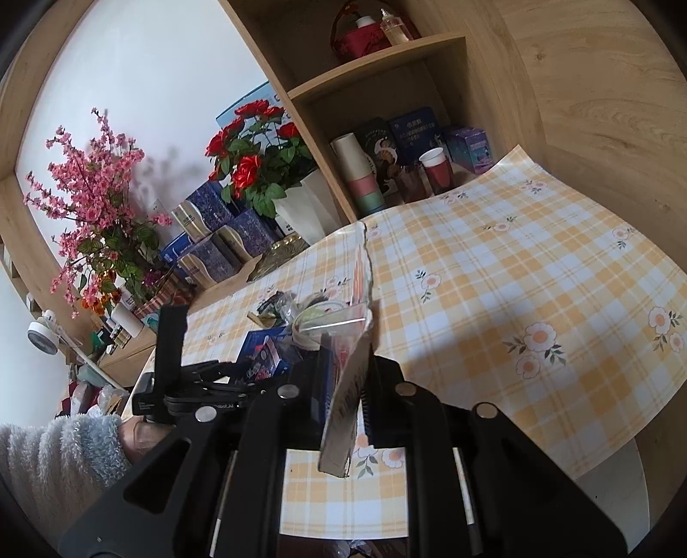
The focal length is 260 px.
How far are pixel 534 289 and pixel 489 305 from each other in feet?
0.212

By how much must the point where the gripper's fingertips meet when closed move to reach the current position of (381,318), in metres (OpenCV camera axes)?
(0.052, 0.024, 0.234)

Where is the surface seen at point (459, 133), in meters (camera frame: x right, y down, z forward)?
(0.321, -0.394, 0.607)

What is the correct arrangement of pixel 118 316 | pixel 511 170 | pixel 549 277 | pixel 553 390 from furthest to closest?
pixel 118 316
pixel 511 170
pixel 549 277
pixel 553 390

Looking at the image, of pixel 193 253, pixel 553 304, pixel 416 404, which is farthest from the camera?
pixel 193 253

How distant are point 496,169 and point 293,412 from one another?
2.153 feet

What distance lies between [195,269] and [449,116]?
1066mm

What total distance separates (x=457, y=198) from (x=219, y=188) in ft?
2.408

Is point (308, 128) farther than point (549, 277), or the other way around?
point (308, 128)

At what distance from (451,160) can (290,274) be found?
609 mm

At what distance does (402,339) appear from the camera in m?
0.318

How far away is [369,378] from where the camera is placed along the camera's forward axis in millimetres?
84

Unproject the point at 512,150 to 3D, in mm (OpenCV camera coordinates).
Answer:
(393, -290, 475)

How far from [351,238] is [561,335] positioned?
472 millimetres

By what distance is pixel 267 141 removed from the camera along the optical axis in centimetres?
63.9

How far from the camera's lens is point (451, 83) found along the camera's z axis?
55.5cm

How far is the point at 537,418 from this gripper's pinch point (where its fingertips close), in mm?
197

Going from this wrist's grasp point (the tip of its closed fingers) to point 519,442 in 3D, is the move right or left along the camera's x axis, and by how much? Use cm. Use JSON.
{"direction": "right", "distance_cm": 4.6}

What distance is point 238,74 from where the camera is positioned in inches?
26.52

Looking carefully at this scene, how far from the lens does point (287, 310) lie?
45.1 cm

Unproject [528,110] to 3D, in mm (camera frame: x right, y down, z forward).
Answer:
(429, -383, 412)

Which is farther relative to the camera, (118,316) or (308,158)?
(118,316)

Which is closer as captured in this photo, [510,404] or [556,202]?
[510,404]

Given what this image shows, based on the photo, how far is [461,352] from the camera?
26.2cm

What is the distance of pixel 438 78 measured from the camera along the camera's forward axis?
1.997ft

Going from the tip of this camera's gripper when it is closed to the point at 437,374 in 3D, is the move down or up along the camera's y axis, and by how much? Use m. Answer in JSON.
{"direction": "down", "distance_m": 0.070}

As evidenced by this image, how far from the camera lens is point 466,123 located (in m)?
0.622
